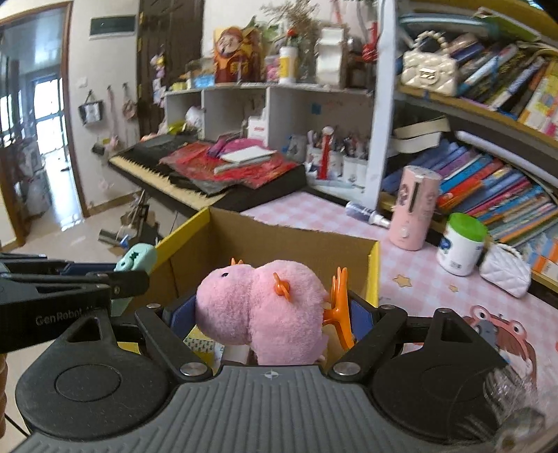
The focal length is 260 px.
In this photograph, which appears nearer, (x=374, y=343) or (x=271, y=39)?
(x=374, y=343)

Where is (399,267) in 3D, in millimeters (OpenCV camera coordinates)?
(246, 68, 448)

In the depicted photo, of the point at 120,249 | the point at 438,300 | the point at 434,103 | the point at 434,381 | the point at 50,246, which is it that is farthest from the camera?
the point at 50,246

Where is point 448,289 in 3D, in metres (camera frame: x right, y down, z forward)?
(0.329, 0.106, 0.387)

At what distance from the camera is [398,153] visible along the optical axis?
598 mm

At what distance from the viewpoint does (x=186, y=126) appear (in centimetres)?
127.8

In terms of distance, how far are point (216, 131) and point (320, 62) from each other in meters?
0.739

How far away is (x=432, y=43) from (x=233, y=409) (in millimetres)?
663

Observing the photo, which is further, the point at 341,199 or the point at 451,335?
the point at 341,199

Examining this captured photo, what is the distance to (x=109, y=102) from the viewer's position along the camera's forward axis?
189.0 centimetres

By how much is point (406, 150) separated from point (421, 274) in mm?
296

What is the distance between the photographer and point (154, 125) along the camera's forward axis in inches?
77.89

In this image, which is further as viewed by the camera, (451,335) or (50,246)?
(50,246)

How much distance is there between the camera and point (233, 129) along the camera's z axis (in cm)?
119.0

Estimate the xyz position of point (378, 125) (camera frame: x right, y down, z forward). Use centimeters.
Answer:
(24.8, -23.9, 52.0)

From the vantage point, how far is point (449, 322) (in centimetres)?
7.2

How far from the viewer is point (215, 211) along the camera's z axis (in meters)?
0.363

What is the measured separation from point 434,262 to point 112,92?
8.778 feet

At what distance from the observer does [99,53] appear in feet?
5.216

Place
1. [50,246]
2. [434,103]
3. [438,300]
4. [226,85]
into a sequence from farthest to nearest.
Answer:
[50,246] > [226,85] > [434,103] > [438,300]

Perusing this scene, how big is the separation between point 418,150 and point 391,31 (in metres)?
0.285

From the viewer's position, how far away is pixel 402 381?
4.8 centimetres

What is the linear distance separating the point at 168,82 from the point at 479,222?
2.028 metres
